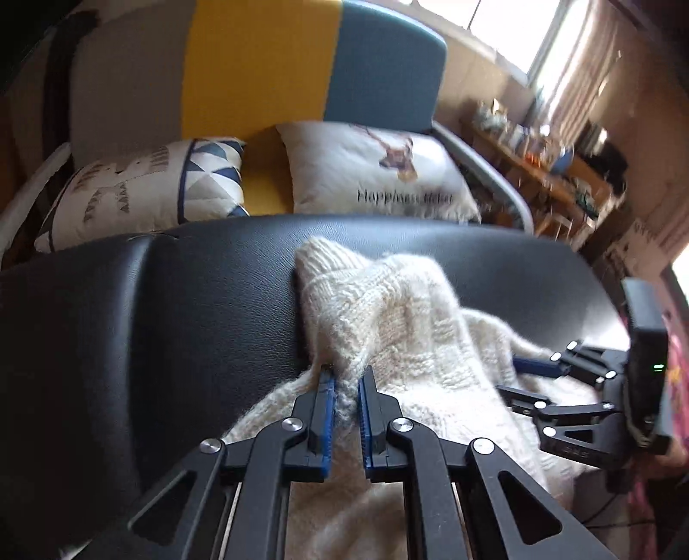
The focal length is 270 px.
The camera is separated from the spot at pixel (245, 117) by 53.2 cm.
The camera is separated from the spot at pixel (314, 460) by 6.7 cm.
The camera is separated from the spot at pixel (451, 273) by 26.6 cm.
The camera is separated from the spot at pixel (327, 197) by 51.7 cm.
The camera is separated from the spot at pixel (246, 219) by 24.0 cm.
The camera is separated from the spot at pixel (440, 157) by 63.5 cm.
